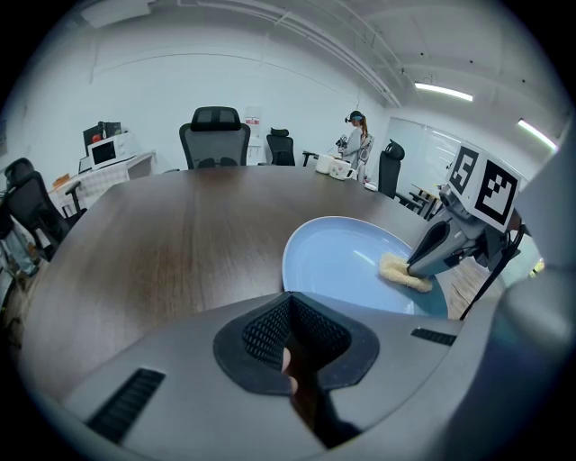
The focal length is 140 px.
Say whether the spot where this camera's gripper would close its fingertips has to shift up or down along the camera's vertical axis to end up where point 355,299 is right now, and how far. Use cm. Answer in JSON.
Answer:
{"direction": "down", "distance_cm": 3.7}

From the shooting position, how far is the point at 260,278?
162 millimetres

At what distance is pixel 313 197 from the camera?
404 millimetres

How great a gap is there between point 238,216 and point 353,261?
225mm

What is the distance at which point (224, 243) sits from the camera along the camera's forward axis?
19.8cm

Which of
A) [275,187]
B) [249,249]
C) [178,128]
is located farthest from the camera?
[178,128]

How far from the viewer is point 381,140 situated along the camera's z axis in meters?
3.72

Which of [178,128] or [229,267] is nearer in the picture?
[229,267]

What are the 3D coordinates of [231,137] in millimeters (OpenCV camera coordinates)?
(-459, -723, 924)

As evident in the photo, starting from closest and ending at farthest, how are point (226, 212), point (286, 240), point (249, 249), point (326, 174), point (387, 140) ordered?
point (249, 249), point (286, 240), point (226, 212), point (326, 174), point (387, 140)

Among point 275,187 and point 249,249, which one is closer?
point 249,249

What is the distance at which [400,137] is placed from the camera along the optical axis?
324.2cm

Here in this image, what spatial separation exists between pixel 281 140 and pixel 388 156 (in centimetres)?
200.5

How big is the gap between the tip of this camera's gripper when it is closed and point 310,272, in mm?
66

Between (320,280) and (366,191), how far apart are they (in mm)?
615

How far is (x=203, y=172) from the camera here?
458 mm

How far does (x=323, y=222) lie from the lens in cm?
24.2

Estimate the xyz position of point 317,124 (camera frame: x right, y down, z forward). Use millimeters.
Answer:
(635, -2375, 2669)

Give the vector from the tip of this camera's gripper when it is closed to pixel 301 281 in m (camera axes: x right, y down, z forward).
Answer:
(0.007, 0.011, 0.049)

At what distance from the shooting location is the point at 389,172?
4.112ft

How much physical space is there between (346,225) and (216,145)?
3.670 feet

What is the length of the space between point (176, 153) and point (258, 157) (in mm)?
1435

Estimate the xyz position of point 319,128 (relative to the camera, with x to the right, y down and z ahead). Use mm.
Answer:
(686, -2323, 2732)

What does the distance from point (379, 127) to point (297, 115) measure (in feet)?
10.45

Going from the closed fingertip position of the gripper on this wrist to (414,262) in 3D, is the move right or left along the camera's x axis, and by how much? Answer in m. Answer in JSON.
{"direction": "right", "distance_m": 0.181}

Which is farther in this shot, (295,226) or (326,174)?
(326,174)

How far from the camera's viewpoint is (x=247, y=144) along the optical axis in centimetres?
101.0
